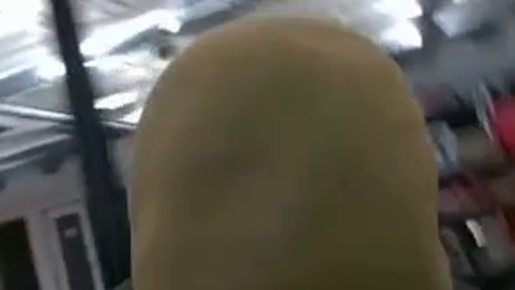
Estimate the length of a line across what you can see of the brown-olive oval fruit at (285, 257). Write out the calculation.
Physical size ≈ 4.3 cm
Edges: (131, 280), (439, 236)
Size in the image = sqrt((439 - 131)^2 + (280 - 236)^2) = 311 px
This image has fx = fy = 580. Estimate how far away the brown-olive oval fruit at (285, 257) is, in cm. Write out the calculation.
Distance from the camera = focal length * physical size / size in the image = 580 * 4.3 / 311 = 8.0 cm
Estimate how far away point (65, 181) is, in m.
4.662
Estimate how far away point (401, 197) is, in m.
0.075
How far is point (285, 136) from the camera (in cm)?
7.6
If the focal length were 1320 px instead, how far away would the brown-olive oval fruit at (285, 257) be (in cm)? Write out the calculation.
Distance from the camera = focal length * physical size / size in the image = 1320 * 4.3 / 311 = 18.3 cm
